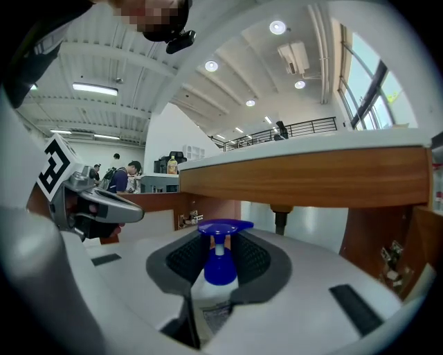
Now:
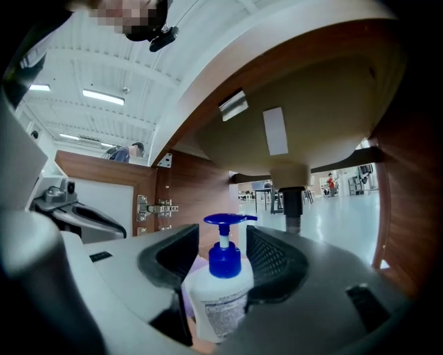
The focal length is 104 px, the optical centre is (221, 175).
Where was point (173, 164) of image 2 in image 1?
hidden
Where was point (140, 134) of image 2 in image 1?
[134, 123]
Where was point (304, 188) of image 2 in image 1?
[288, 212]
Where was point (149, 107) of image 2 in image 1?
[143, 95]
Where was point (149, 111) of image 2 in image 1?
[143, 100]
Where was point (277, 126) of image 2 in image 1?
hidden
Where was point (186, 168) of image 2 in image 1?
hidden
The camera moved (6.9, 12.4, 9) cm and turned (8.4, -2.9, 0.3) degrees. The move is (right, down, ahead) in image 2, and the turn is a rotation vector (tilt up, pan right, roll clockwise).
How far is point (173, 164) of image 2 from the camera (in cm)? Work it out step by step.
Same point in image 1: hidden, so can't triangulate
Depth ≈ 30.1 cm
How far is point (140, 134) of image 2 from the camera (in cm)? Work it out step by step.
Same point in image 1: (134, 123)
Lens distortion: too large to triangulate
Depth ≈ 346.7 cm
